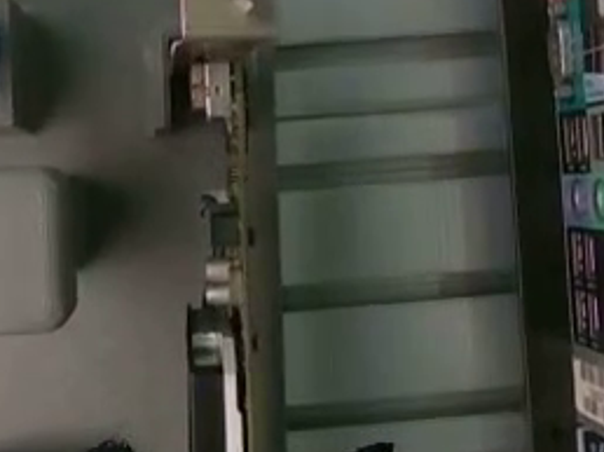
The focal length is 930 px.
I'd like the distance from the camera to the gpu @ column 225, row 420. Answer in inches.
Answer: Close to 9 inches.
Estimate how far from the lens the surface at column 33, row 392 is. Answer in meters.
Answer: Maybe 0.29 meters.
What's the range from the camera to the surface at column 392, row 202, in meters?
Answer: That's 0.31 meters.
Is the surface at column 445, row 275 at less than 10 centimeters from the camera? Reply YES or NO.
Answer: NO.
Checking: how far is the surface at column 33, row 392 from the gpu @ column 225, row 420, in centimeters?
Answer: They're about 10 centimeters apart.
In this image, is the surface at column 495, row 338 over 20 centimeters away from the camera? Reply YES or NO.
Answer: YES.
